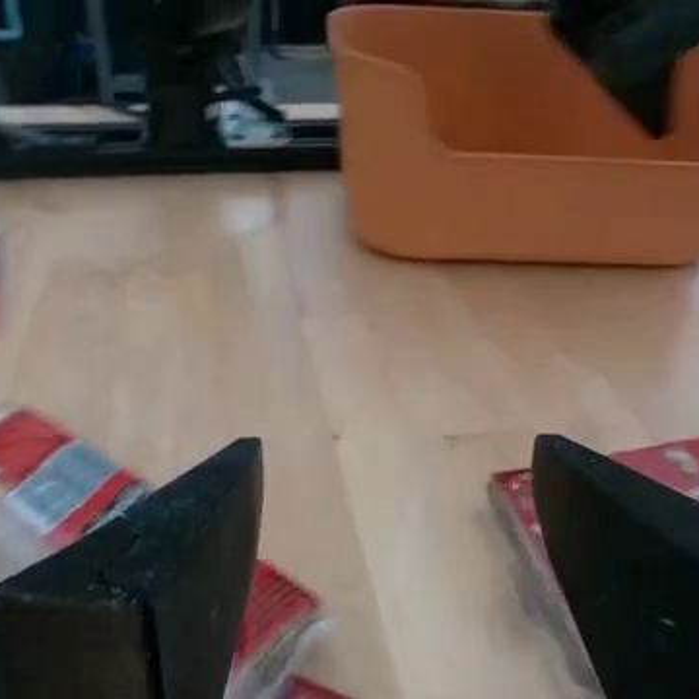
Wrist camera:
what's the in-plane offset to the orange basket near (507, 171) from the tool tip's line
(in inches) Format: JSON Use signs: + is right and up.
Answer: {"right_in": 3.4, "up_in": 1.1}
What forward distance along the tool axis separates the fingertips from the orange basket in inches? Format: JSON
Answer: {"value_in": 10.6}
